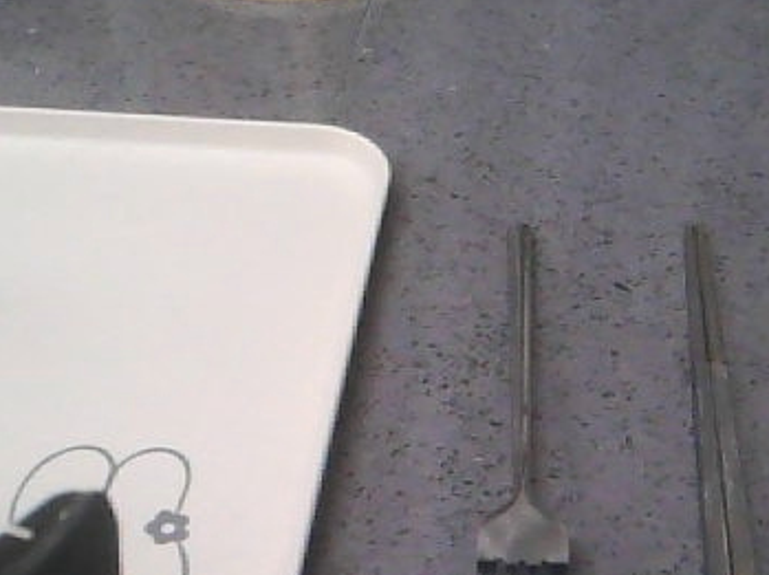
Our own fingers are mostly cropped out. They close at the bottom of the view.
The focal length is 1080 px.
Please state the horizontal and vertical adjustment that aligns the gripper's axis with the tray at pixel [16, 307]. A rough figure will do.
15 cm to the left; 7 cm down.
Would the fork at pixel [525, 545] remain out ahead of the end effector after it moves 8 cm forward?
Yes.
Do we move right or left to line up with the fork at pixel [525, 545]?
Right.
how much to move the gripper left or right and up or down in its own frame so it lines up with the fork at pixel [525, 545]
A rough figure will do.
2 cm to the right; 10 cm down.
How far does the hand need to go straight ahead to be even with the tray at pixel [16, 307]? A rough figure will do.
24 cm.
